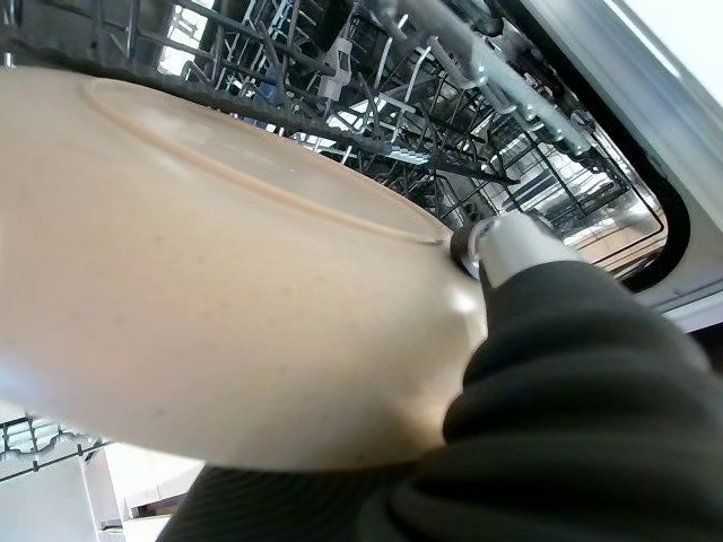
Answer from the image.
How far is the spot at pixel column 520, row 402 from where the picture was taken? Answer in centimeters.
5.0 cm
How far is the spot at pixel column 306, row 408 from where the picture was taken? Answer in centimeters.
6.2 cm
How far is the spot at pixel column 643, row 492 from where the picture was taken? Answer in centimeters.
3.8 cm
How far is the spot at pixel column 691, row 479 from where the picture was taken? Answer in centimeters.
3.6 cm
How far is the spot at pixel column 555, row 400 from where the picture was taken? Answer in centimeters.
4.8 cm
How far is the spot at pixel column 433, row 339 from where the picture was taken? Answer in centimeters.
7.7 cm
